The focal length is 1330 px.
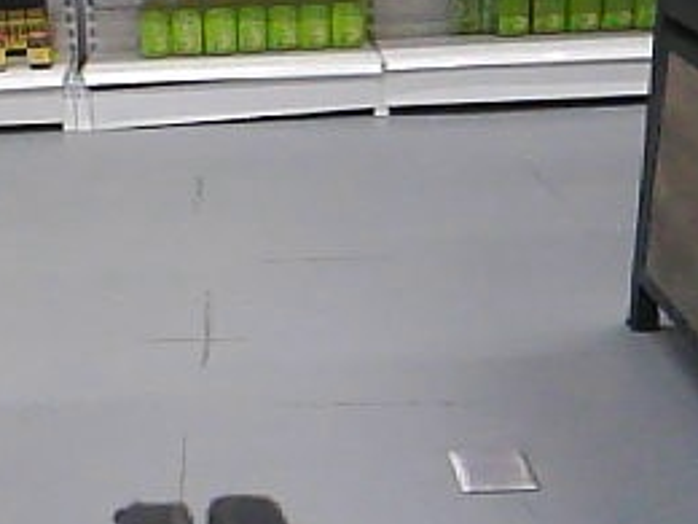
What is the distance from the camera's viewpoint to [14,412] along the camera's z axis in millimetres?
2179

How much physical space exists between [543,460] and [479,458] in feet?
0.416

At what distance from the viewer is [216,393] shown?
225.3cm

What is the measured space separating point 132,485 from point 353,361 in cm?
54.3

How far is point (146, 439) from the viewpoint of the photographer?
6.907 feet

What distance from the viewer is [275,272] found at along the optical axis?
279.1 cm

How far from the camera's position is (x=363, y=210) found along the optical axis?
3.157 metres

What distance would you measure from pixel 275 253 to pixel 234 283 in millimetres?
186

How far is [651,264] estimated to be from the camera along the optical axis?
2474mm

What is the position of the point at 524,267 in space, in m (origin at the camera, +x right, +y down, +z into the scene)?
(0.365, 0.012, 2.879)

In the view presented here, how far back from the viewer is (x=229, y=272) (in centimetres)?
279.2

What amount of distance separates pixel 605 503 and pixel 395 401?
0.389m

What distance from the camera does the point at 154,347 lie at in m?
2.439

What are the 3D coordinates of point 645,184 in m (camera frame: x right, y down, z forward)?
(0.523, -0.139, 2.469)

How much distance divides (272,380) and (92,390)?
0.312 m

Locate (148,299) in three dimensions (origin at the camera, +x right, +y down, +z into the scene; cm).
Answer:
(-40.5, 7.7, 266.0)

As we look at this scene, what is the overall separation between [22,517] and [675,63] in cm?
128.6

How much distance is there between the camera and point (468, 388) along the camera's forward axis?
2.280 m
